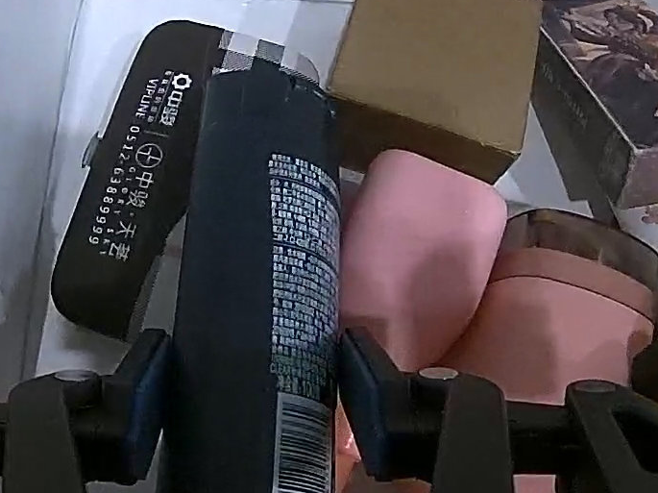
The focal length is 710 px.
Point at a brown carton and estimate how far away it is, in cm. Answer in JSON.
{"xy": [438, 46], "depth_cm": 19.8}
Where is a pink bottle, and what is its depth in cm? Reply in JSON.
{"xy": [566, 311], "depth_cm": 16.6}
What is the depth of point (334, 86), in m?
0.193
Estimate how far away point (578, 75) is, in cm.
20.2
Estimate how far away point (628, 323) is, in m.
0.164
